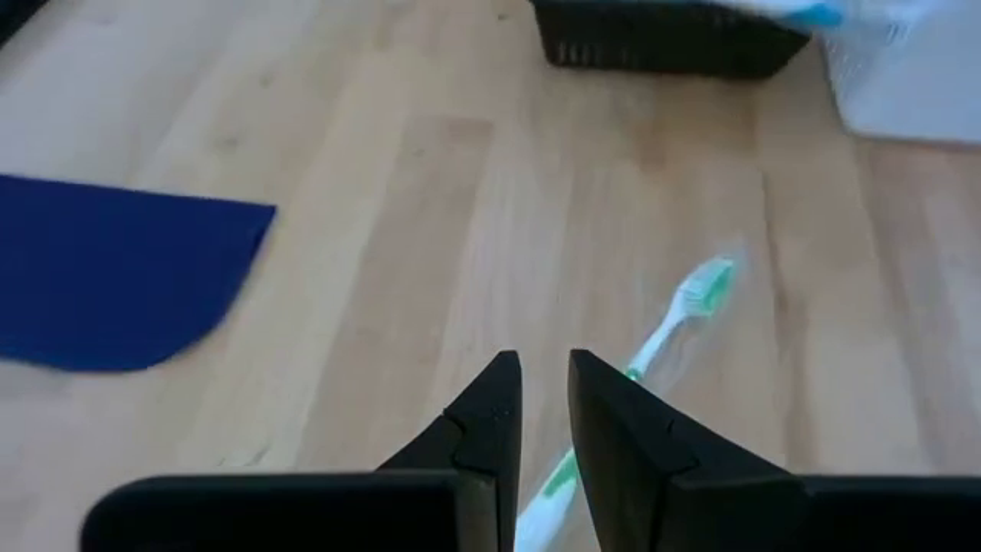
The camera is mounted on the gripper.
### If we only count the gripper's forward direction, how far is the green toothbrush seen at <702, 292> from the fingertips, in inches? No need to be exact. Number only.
4

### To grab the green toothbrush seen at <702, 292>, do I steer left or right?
right

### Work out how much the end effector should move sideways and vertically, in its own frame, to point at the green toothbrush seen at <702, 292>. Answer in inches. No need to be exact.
right by 3, then down by 1

